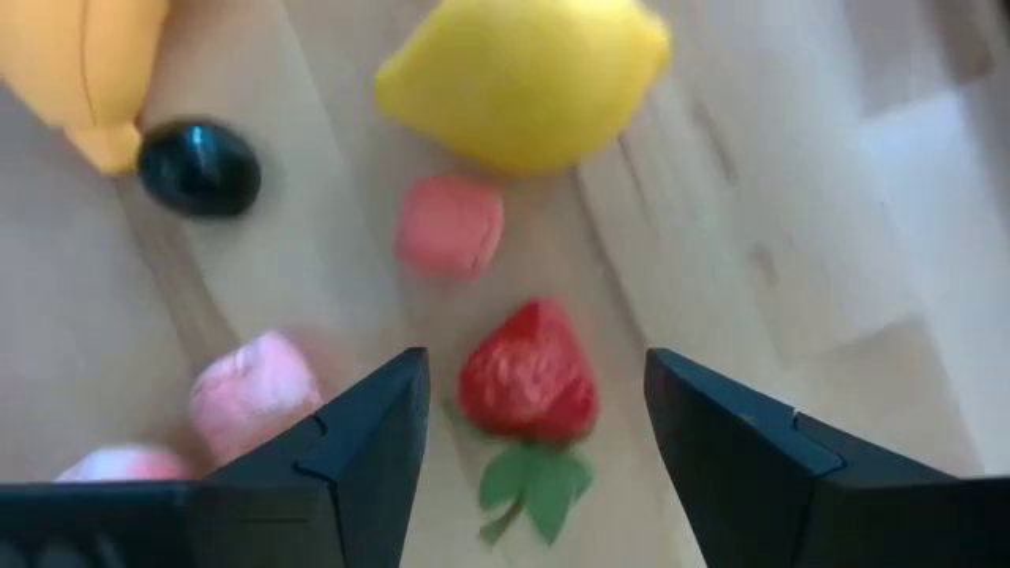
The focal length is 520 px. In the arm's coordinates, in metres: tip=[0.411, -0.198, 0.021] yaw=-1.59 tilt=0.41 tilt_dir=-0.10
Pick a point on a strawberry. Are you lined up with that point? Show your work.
Strawberry: pixel (527, 387)
Going straight down, the gripper lands at: (552, 368)
Gap right in the image ≈ -0.006 m
Gap up in the image ≈ -0.004 m
Image right, in the arm's axes = (cos(yaw), sin(yaw)) = (cos(-1.59), sin(-1.59)) = (-0.019, -1.000)
Image up, in the arm's axes = (-sin(yaw), cos(yaw)) = (1.000, -0.019)
Move = gap right × image right + gap up × image up = -0.006 × (-0.019, -1.000) + (-0.004) × (1.000, -0.019) = (-0.004, 0.006) m
New position = tip + move = (0.411, -0.198) + (-0.004, 0.006) = (0.407, -0.192) m
Distance to move = √((-0.004)² + 0.006²) = 0.007 m
Lined up (within 0.02 m)? 0.007 < 0.02, so yes
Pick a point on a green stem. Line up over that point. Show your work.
Green stem: pixel (496, 527)
Going straight down, the gripper lands at: (552, 368)
Gap right in the image ≈ -0.011 m
Gap up in the image ≈ -0.044 m
Image right, in the arm's axes = (cos(yaw), sin(yaw)) = (cos(-1.59), sin(-1.59)) = (-0.019, -1.000)
Image up, in the arm's axes = (-sin(yaw), cos(yaw)) = (1.000, -0.019)
Move = gap right × image right + gap up × image up = -0.011 × (-0.019, -1.000) + (-0.044) × (1.000, -0.019) = (-0.044, 0.012) m
New position = tip + move = (0.411, -0.198) + (-0.044, 0.012) = (0.367, -0.186) m
Distance to move = √((-0.044)² + 0.012²) = 0.046 m
Lined up already (within 0.02 m)? 0.046 ≥ 0.02, so no
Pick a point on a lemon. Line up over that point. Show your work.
Lemon: pixel (516, 78)
Going straight down, the gripper lands at: (552, 368)
Gap right in the image ≈ -0.008 m
Gap up in the image ≈ 0.057 m
Image right, in the arm's axes = (cos(yaw), sin(yaw)) = (cos(-1.59), sin(-1.59)) = (-0.019, -1.000)
Image up, in the arm's axes = (-sin(yaw), cos(yaw)) = (1.000, -0.019)
Move = gap right × image right + gap up × image up = -0.008 × (-0.019, -1.000) + 0.057 × (1.000, -0.019) = (0.057, 0.007) m
New position = tip + move = (0.411, -0.198) + (0.057, 0.007) = (0.468, -0.191) m
Distance to move = √(0.057² + 0.007²) = 0.057 m
Lined up already (within 0.02 m)? 0.057 ≥ 0.02, so no
